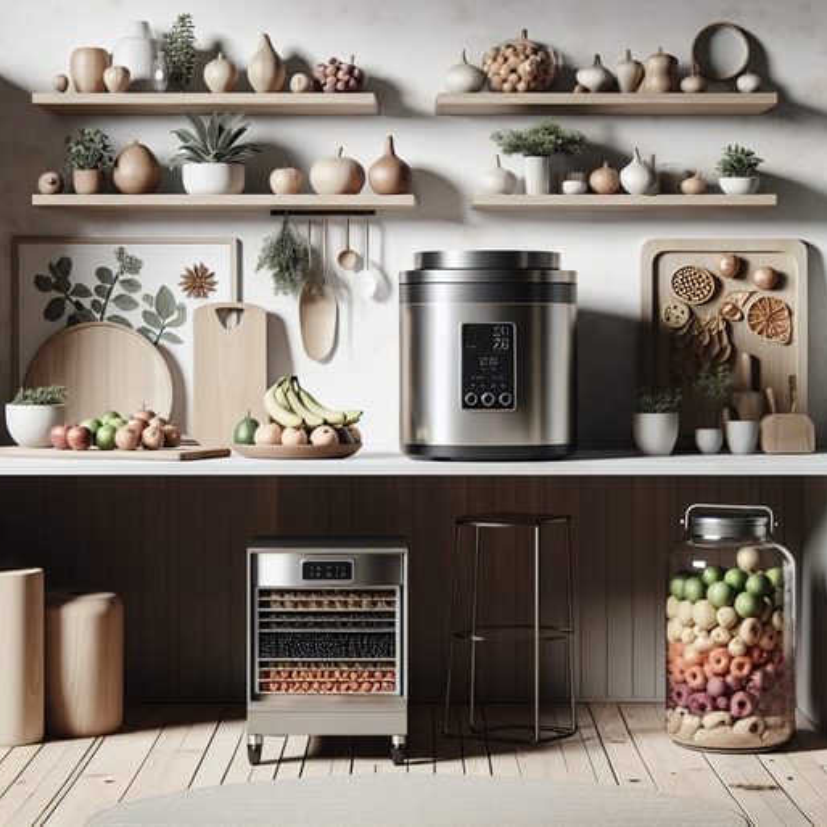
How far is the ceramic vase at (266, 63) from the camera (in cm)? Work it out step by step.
Edge pixels: (266, 33), (266, 93)
Physical size ~ 17.3 cm
Apparent size = 93 - 33 = 60 px
Focal length ~ 1480 px
Depth = focal length * physical size / apparent size = 1480 * 17.3 / 60 = 426.7 cm
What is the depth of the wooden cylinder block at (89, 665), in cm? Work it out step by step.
Edge pixels: (85, 593), (84, 737)
Physical size ~ 38.7 cm
Apparent size = sqrt((85 - 84)**2 + (737 - 593)**2) = 144 px
Depth = focal length * physical size / apparent size = 1480 * 38.7 / 144 = 397.8 cm
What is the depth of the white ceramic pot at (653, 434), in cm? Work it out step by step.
Edge pixels: (633, 432), (679, 432)
Physical size ~ 13.0 cm
Apparent size = 679 - 633 = 46 px
Depth = focal length * physical size / apparent size = 1480 * 13.0 / 46 = 418.3 cm
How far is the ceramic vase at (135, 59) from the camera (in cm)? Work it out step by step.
Edge pixels: (137, 20), (137, 89)
Physical size ~ 20.0 cm
Apparent size = 89 - 20 = 69 px
Depth = focal length * physical size / apparent size = 1480 * 20.0 / 69 = 429.0 cm
